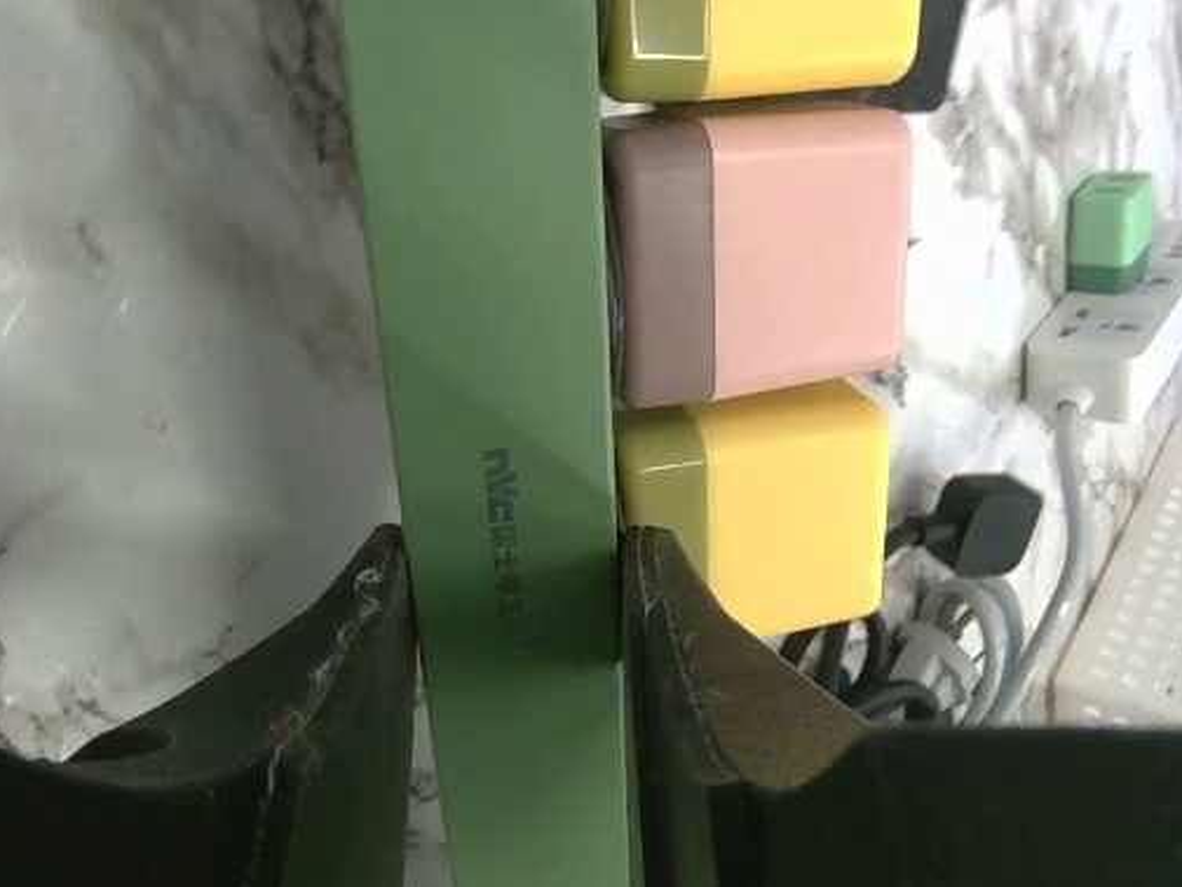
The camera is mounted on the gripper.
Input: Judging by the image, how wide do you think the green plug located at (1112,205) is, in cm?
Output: roughly 3.9 cm
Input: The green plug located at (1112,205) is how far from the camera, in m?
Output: roughly 0.453 m
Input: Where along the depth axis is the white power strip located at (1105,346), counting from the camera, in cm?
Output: roughly 43.4 cm
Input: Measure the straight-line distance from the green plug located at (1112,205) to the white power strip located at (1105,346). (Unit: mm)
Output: roughly 69 mm
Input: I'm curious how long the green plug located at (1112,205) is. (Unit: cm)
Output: roughly 5.5 cm
